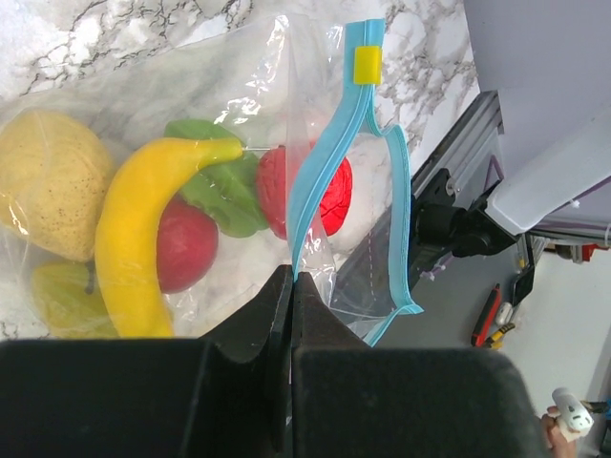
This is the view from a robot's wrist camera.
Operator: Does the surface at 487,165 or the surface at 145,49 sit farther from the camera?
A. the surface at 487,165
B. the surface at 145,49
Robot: A. the surface at 487,165
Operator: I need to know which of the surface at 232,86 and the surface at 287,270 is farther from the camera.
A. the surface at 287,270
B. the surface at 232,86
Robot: B. the surface at 232,86
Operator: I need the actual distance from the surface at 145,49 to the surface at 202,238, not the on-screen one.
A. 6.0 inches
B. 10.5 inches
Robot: A. 6.0 inches
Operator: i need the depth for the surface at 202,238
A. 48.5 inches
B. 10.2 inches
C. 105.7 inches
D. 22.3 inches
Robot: B. 10.2 inches
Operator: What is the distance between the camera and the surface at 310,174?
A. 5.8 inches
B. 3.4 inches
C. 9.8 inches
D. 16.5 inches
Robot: A. 5.8 inches
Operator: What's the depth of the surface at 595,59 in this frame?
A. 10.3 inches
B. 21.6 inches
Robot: B. 21.6 inches
